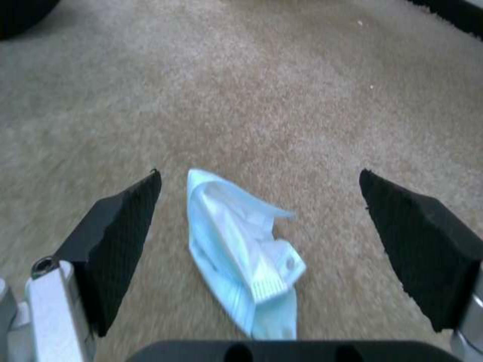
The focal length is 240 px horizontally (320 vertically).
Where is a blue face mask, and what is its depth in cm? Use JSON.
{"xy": [250, 270], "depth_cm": 15.0}
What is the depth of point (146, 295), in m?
0.164
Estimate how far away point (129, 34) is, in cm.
34.7
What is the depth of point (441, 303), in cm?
7.7
